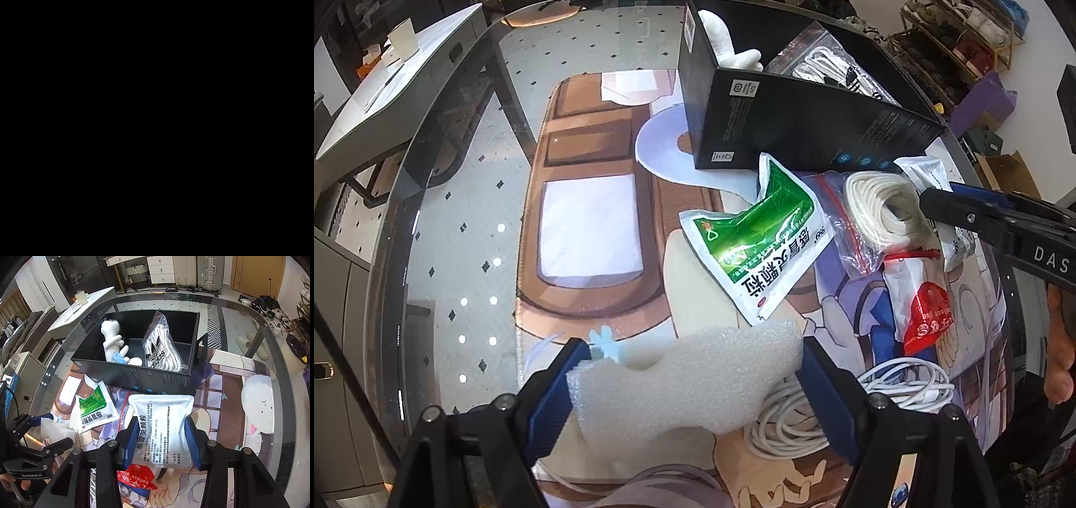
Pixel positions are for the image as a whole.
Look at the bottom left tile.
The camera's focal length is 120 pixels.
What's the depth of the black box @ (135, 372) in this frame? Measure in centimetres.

13.6 cm

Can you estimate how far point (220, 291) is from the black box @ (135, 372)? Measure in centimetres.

183.1 cm

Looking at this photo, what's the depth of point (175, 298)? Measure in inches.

14.6 in

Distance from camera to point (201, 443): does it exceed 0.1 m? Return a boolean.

false

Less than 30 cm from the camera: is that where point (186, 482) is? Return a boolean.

true

